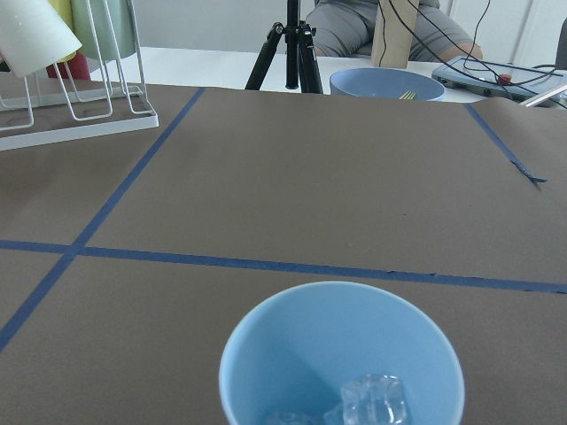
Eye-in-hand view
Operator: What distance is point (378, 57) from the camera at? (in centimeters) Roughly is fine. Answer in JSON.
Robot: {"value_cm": 114}
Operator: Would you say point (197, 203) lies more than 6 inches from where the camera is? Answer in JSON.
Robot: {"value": true}
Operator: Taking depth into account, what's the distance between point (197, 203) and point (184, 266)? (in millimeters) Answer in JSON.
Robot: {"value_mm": 86}
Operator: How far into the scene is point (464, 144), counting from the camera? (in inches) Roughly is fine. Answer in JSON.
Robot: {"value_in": 19}
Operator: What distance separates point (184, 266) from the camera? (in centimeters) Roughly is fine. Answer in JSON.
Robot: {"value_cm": 30}
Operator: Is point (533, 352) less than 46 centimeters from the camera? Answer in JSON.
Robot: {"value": true}
